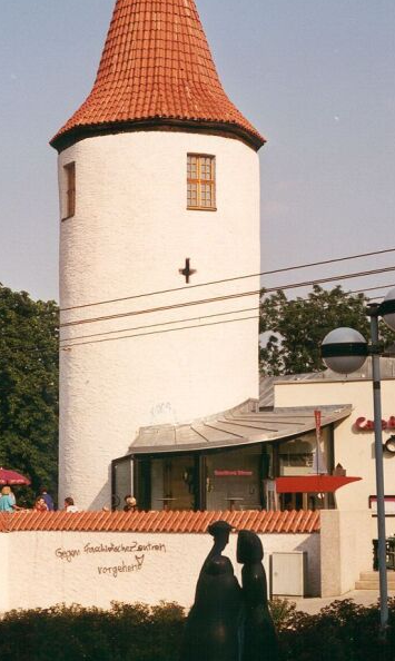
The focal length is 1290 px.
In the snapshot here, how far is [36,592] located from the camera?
2412cm

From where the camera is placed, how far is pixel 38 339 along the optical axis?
52.4m

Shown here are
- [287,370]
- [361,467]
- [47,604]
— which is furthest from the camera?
[287,370]

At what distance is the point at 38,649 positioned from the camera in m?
14.4

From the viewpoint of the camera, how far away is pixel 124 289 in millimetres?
31626

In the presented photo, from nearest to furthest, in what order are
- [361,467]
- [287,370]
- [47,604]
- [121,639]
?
1. [121,639]
2. [47,604]
3. [361,467]
4. [287,370]

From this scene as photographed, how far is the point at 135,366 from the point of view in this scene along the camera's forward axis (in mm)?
31459

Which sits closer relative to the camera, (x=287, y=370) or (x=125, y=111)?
(x=125, y=111)

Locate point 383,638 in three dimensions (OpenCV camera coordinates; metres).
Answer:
(1.83, 3.03, 12.76)

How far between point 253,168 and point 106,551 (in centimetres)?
1335

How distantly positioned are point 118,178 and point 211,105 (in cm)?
329

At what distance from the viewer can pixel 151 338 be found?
31477 millimetres

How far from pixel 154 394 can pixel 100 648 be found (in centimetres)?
1739

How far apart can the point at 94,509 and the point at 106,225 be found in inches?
274

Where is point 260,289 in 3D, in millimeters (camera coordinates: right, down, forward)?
(1627, -1043, 33201)

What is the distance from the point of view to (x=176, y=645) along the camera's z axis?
1384cm

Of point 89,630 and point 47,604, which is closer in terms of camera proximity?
point 89,630

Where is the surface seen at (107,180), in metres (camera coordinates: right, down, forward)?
(-2.25, -3.74, 32.26)

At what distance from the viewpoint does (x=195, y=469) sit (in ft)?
97.2

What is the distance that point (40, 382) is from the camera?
52921mm

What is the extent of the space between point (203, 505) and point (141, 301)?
17.7 feet

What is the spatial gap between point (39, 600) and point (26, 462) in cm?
2913

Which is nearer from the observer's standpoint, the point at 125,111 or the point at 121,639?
the point at 121,639
